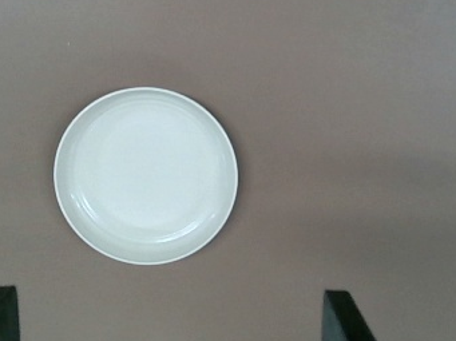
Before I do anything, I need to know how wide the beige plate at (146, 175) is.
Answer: It's about 7.9 inches across.
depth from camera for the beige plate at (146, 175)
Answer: Looks like 22.8 inches.
